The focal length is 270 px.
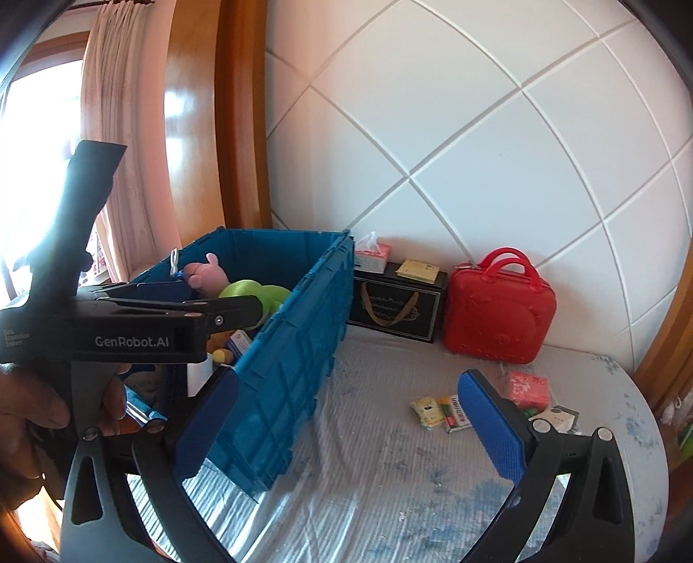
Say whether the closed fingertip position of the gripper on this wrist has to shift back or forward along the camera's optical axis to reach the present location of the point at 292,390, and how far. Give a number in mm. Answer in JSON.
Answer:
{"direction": "forward", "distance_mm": 220}

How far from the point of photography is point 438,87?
50.5 centimetres

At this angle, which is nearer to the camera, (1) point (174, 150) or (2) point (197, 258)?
(2) point (197, 258)

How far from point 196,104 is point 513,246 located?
1063 mm

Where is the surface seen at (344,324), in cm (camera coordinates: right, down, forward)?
(-0.6, 7.3, 61.8)

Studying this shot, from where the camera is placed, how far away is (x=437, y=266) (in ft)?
2.417

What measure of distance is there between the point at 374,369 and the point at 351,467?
278 millimetres

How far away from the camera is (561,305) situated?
0.635 metres

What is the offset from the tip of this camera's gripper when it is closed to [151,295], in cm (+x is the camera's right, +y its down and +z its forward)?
(-15.7, -3.4, 4.2)

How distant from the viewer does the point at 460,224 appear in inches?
26.43

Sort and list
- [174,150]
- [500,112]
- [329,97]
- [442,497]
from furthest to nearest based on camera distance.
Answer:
[174,150] > [329,97] > [500,112] > [442,497]

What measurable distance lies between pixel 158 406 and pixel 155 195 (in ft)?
4.287

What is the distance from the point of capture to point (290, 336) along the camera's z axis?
0.338 m

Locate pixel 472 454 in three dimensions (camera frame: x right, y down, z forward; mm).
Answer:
(259, 334, 431)

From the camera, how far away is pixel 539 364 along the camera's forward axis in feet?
2.051

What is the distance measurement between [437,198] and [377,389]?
1.706 ft

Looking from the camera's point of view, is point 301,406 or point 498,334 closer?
point 301,406

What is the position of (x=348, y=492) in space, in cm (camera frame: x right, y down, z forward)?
(0.2, 36.2, 38.3)

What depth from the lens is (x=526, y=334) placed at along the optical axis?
557mm

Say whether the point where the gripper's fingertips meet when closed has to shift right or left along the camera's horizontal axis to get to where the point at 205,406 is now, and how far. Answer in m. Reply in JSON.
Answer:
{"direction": "left", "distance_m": 0.053}

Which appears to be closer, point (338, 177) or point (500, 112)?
point (500, 112)

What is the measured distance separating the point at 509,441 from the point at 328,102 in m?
0.830

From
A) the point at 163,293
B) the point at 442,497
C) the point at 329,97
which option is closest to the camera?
the point at 163,293

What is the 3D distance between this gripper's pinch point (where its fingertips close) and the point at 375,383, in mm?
530

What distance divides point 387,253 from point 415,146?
311 millimetres

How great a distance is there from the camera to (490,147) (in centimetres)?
53.5

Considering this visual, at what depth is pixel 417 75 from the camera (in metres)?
0.506
